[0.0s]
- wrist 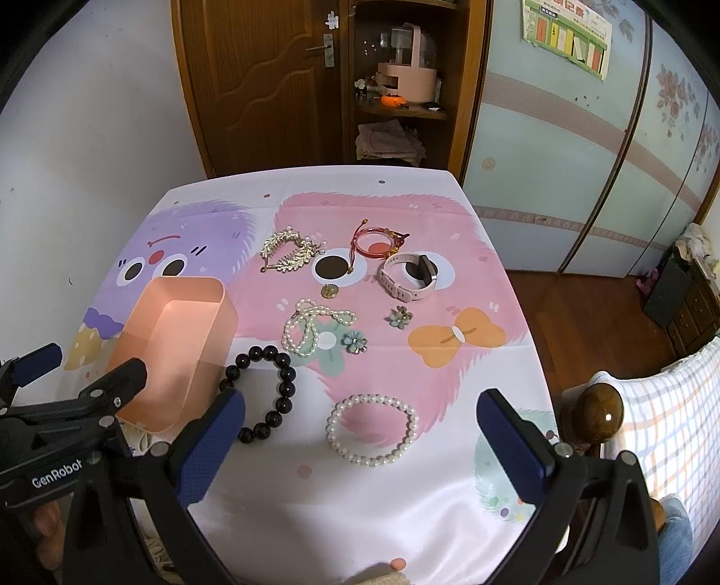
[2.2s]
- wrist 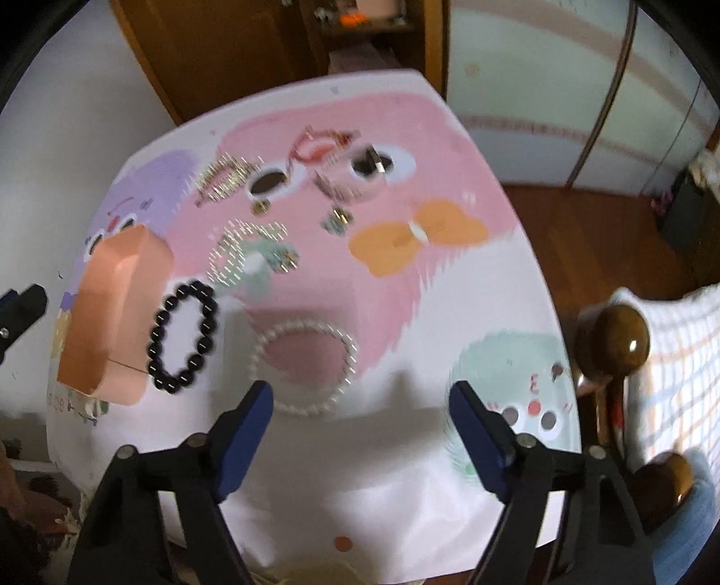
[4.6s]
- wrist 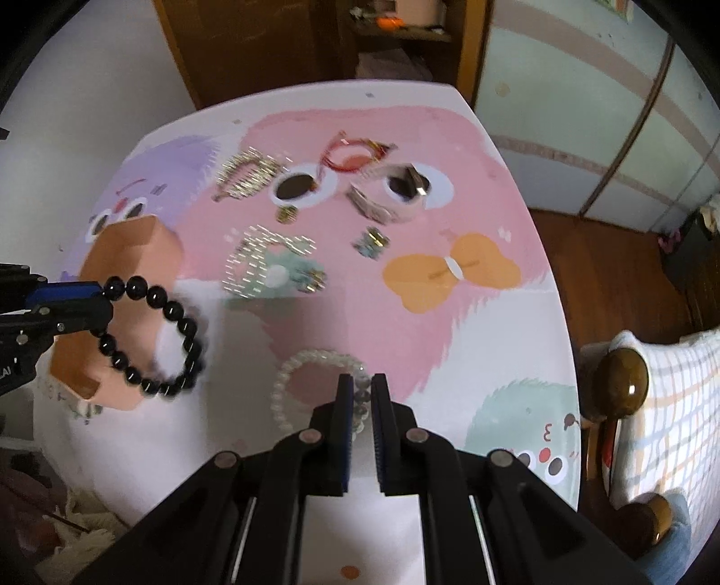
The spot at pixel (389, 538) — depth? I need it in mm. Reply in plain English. Relative to the camera, the spot at pixel (389, 538) sits at a depth of 130 millimetres.
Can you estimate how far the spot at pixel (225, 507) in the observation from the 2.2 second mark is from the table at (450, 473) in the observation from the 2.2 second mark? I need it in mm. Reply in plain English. A straight line from the table at (450, 473) in the observation from the 2.2 second mark to the spot at pixel (225, 507) in the observation from the 2.2 second mark would be 160 millimetres long.
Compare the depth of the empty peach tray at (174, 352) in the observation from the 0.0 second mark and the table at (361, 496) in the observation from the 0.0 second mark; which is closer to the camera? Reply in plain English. Between the empty peach tray at (174, 352) in the observation from the 0.0 second mark and the table at (361, 496) in the observation from the 0.0 second mark, the lens is nearest to the table.
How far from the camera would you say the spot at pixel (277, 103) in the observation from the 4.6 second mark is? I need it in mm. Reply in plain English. Along the camera's viewing axis, the spot at pixel (277, 103) in the observation from the 4.6 second mark is 346 millimetres out.
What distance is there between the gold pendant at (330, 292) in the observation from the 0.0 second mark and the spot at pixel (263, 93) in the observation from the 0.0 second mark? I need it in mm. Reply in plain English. As the crow flies, the gold pendant at (330, 292) in the observation from the 0.0 second mark to the spot at pixel (263, 93) in the observation from the 0.0 second mark is 1400 millimetres.
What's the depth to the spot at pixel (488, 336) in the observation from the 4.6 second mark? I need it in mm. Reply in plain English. Looking through the camera, the spot at pixel (488, 336) in the observation from the 4.6 second mark is about 181 millimetres away.
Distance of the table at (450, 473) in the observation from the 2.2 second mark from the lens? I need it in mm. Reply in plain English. The table at (450, 473) in the observation from the 2.2 second mark lies at roughly 143 millimetres from the camera.
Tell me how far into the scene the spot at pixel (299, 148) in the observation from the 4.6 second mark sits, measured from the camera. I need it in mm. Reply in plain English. Along the camera's viewing axis, the spot at pixel (299, 148) in the observation from the 4.6 second mark is 279 millimetres out.
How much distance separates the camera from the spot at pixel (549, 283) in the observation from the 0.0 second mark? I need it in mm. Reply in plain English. Looking through the camera, the spot at pixel (549, 283) in the observation from the 0.0 second mark is about 1261 millimetres away.
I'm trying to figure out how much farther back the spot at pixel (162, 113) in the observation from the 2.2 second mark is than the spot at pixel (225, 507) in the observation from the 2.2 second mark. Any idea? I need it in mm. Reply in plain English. Seen from the camera, the spot at pixel (162, 113) in the observation from the 2.2 second mark lies further off than the spot at pixel (225, 507) in the observation from the 2.2 second mark by about 770 millimetres.
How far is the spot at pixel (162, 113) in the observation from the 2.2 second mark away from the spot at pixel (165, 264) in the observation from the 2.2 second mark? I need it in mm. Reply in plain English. The spot at pixel (165, 264) in the observation from the 2.2 second mark lies at a distance from the spot at pixel (162, 113) in the observation from the 2.2 second mark of about 1528 millimetres.
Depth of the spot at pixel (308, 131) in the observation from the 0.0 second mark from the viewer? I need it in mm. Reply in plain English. The distance from the camera to the spot at pixel (308, 131) in the observation from the 0.0 second mark comes out to 1254 millimetres.
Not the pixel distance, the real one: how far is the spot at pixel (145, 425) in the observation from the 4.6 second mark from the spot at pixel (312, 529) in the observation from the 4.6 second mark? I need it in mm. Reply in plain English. Going straight from the spot at pixel (145, 425) in the observation from the 4.6 second mark to the spot at pixel (312, 529) in the observation from the 4.6 second mark covers 157 millimetres.
